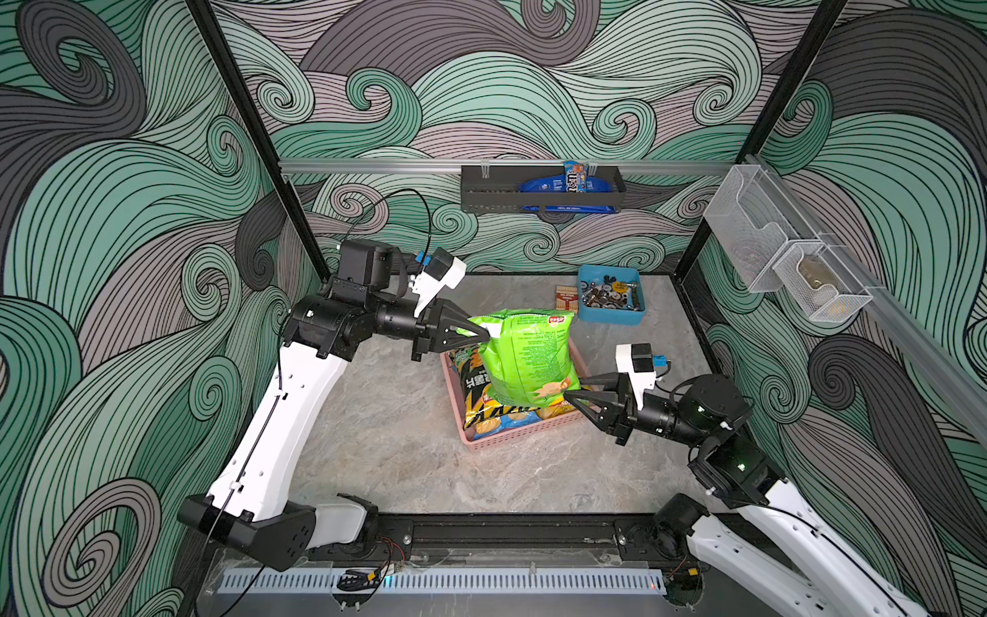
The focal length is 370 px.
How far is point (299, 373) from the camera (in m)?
0.414
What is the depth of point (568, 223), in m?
1.142
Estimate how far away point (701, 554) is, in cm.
61.1
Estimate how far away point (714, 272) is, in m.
1.108
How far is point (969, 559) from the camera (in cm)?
52.7
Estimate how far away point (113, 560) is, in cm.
56.3
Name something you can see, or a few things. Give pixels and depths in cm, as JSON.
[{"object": "blue potato chips bag", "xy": [510, 422], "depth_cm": 86.6}, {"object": "small blue snack pack", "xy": [575, 173], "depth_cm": 92.6}, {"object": "white slotted cable duct", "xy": [649, 582], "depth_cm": 70.3}, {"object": "blue cookie package", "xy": [549, 184], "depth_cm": 94.7}]
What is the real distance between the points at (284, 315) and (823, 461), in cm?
130.9
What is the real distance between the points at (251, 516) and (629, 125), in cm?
102.5
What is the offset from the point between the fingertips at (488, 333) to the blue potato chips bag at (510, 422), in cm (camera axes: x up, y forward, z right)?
-23.3, 32.7, 5.4
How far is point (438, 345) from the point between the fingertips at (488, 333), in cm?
7.3
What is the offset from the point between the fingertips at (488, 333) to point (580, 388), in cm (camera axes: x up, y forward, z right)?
-8.8, 3.8, 14.3
